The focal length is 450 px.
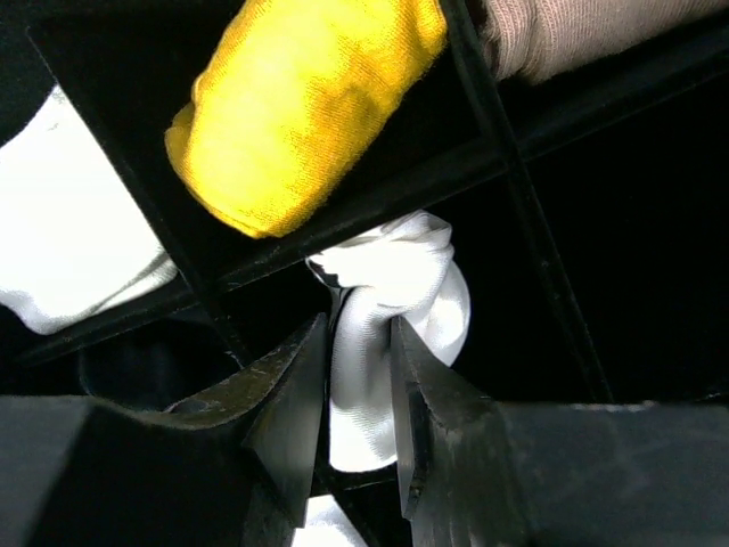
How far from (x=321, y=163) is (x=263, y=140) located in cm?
1.7

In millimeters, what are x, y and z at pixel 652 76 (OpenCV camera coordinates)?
(59, -41, 94)

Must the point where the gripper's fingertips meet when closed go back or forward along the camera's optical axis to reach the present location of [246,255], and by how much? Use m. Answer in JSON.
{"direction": "back", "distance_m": 0.021}

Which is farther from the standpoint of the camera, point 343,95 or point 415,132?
point 415,132

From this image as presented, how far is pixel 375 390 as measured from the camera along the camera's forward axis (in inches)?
5.55

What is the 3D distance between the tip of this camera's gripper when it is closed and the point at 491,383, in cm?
6.2

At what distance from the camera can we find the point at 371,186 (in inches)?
5.56

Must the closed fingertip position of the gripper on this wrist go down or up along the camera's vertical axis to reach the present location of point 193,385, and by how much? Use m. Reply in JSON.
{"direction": "down", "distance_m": 0.020}

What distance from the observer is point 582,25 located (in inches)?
3.85

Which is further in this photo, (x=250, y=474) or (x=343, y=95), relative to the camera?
(x=343, y=95)

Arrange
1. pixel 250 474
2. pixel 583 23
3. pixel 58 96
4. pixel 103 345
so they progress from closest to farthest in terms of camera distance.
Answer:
pixel 250 474
pixel 583 23
pixel 58 96
pixel 103 345

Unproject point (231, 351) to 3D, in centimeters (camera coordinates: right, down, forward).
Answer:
(-4.1, 2.3, 12.9)

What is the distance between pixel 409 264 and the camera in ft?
0.428

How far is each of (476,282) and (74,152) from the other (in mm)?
132

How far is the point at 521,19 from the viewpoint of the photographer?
96mm

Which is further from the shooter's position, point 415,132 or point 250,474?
point 415,132

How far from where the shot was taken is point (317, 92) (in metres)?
0.111

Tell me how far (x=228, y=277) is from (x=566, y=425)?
0.346 ft

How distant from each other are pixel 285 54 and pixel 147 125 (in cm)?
4.4

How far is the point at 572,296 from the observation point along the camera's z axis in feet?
0.368

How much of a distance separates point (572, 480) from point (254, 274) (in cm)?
10.4

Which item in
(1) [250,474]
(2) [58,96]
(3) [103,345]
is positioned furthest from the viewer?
(3) [103,345]

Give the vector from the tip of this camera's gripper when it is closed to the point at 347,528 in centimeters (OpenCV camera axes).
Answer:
(-0.5, 8.0, 2.1)

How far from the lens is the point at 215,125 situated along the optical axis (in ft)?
0.378

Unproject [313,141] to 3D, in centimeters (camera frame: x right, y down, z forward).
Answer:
(-1.6, -3.5, 11.9)

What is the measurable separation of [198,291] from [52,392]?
7.6 cm

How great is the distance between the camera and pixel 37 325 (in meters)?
0.149
